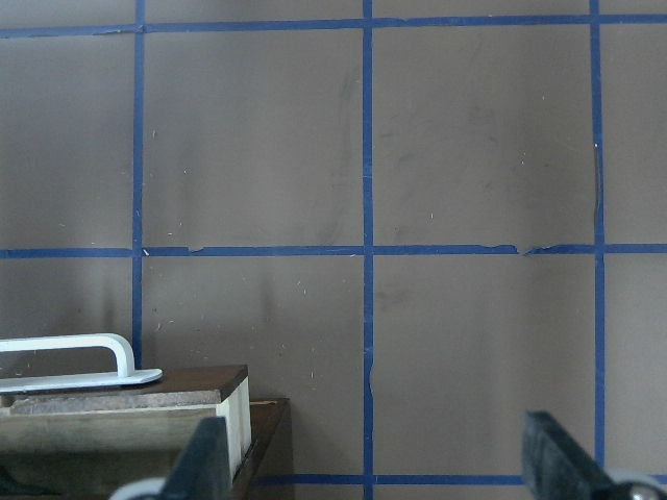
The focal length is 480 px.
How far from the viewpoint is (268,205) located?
1.665 ft

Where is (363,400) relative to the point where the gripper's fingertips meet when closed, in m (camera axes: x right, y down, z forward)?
(0.017, 0.097, 0.342)

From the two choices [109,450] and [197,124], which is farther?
[197,124]

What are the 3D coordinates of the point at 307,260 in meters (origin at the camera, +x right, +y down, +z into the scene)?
(-0.028, 0.010, 0.506)

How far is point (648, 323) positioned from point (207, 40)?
545mm

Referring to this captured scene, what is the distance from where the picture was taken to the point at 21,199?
515 mm

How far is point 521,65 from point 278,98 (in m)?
0.26

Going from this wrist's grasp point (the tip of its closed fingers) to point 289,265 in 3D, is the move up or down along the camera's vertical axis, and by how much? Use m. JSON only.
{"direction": "up", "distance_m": 0.044}

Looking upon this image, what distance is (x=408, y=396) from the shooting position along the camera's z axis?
502 mm

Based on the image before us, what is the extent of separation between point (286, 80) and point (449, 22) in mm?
181

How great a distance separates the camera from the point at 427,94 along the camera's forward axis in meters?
0.50

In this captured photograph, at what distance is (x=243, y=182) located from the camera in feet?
1.67

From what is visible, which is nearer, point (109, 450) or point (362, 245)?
point (109, 450)

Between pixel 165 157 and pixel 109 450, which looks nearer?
pixel 109 450

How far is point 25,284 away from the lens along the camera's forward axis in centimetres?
51.4

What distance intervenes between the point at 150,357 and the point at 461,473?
1.132 feet

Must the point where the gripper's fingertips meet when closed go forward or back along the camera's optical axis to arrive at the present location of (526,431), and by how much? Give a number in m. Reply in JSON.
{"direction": "back", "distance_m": 0.019}

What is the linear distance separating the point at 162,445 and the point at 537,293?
0.38 m

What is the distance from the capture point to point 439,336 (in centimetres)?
50.1

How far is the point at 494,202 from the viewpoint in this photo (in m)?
0.50

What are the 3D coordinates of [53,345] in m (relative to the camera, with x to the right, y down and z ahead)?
(-0.231, 0.077, 0.397)

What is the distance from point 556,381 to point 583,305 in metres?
0.08

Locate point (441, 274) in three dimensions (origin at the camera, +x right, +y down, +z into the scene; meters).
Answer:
(0.110, 0.024, 0.502)

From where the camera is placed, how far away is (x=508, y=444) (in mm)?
498

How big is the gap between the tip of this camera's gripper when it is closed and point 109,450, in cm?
27.9
